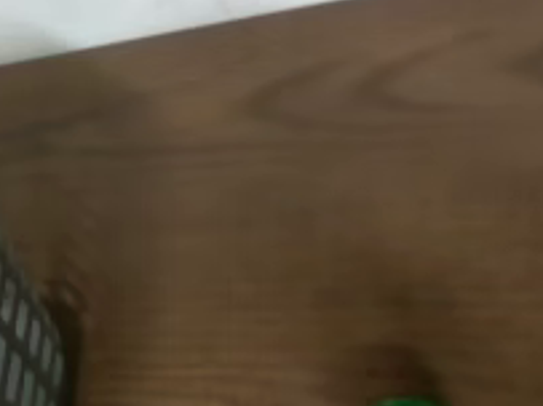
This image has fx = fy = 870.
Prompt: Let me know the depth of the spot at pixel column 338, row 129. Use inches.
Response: 25.9 inches

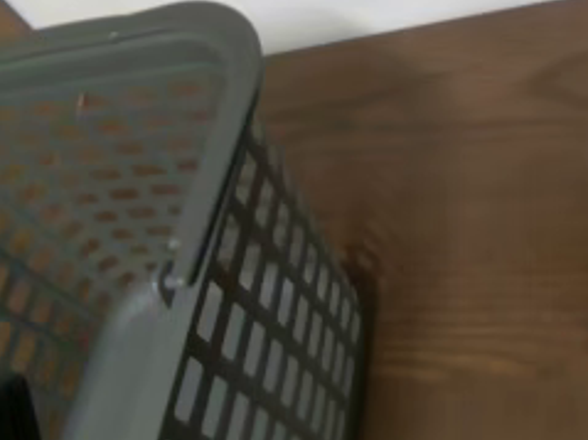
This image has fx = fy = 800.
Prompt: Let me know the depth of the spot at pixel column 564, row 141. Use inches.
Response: 24.0 inches

